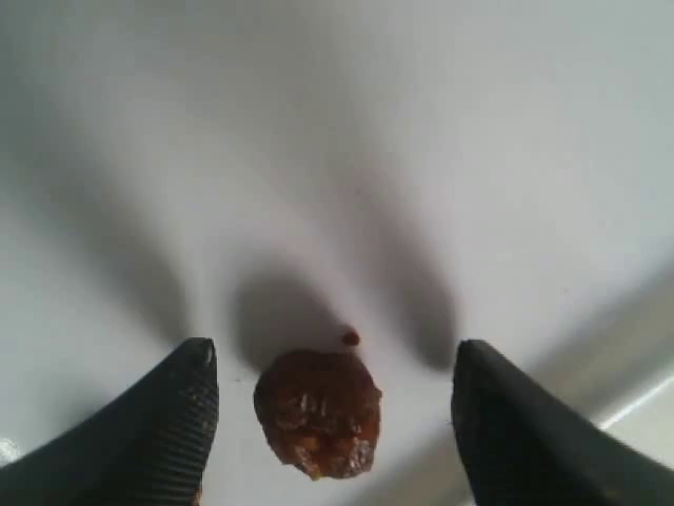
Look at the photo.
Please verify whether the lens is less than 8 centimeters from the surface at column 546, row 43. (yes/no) no
